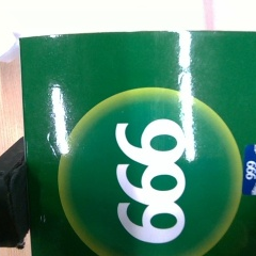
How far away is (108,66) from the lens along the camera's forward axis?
6.6 cm

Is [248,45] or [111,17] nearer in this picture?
[248,45]

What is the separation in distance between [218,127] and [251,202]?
27 mm

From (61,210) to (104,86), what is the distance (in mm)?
40

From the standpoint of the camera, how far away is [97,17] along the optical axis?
243mm

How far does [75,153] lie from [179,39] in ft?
0.144

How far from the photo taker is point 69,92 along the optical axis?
0.222 ft

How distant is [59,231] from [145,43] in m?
0.063

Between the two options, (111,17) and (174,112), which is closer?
(174,112)

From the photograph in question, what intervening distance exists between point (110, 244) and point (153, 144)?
1.35 inches

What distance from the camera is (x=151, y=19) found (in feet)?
0.830

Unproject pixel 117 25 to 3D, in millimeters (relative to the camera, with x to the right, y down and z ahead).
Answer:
(-11, -110, 246)

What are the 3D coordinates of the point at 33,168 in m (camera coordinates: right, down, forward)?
(-0.029, 0.012, 0.070)

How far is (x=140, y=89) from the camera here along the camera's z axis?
0.066 meters

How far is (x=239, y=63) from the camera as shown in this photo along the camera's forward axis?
0.068 meters

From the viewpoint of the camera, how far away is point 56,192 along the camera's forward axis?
2.78 inches

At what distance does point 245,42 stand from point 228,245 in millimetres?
63

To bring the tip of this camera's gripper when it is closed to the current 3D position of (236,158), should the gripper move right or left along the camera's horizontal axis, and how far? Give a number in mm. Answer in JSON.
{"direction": "right", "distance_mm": 28}

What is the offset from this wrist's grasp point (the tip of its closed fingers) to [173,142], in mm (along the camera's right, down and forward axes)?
(8, -2, -44)

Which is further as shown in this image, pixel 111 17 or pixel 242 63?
pixel 111 17

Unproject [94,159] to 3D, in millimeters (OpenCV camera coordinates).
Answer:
(-10, 9, 69)

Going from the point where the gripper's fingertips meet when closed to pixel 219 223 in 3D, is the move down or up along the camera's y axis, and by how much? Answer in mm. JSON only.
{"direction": "down", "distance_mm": 24}

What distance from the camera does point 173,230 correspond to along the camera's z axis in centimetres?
7.2

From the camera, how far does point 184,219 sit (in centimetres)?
7.2

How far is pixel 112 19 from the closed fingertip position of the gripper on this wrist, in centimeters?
18.1
